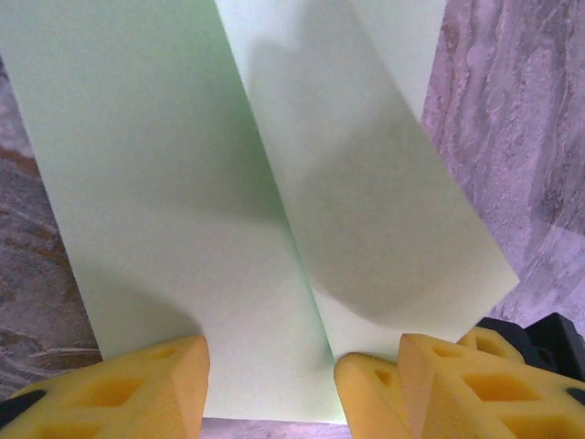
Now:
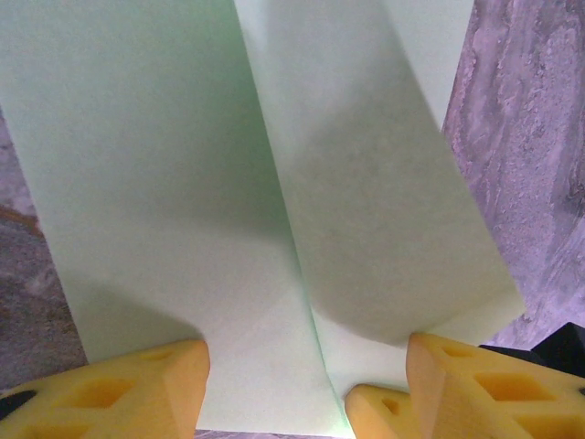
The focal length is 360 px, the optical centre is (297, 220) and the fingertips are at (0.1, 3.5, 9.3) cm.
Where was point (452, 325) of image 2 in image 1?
[445, 305]
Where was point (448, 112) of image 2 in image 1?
[445, 117]
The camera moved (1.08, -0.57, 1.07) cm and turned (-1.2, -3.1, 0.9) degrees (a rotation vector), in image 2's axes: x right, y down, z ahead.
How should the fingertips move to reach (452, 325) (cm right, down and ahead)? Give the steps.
Same point in image 1: (445, 305)
Lens distortion: small
With the camera's turn undone = (445, 305) rotated by (1.2, 3.1, -0.9) degrees = (469, 297)
Disparity in y = 297 - 325 = -28 px
Pixels from centre = 297 - 220 = 77 px
Depth = (focal length * move down - pixels from centre * move ahead) / disparity = (360 * (-0.57) - 77 * 1.07) / (-28) = (-205.2 - 82.39) / (-28) = -287.59 / (-28) = 10.3 cm
Right of the camera = (x - centre x) * depth / focal length = (452 - 297) * 10.3 / 360 = 4.4 cm
Down from the camera = (y - centre y) * depth / focal length = (325 - 220) * 10.3 / 360 = 3.0 cm
Offset = (right, down, depth) - fingertips = (4.4, 3.0, 10.3) - (0.1, 3.5, 9.3) = (4.3, -0.5, 1.0) cm
Is that point where the fingertips would close? maybe
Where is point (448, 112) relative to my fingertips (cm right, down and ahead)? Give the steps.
Same point in image 1: (445, 117)
Lens distortion: small
With the camera's turn undone = (445, 117) rotated by (1.2, 3.1, -0.9) degrees = (468, 104)
Disparity in x = 468 - 448 = 20 px
Pixels from centre = 468 - 297 = 171 px
Depth = (focal length * move right - pixels from centre * move ahead) / disparity = (360 * 1.08 - 171 * 1.07) / 20 = (388.8 - 182.97) / 20 = 205.83 / 20 = 10.3 cm
Right of the camera = (x - centre x) * depth / focal length = (448 - 297) * 10.3 / 360 = 4.3 cm
Down from the camera = (y - centre y) * depth / focal length = (112 - 220) * 10.3 / 360 = -3.1 cm
Offset = (right, down, depth) - fingertips = (4.3, -3.1, 10.3) - (0.1, 3.5, 9.3) = (4.2, -6.6, 1.0) cm
Is that point where the fingertips would close? no
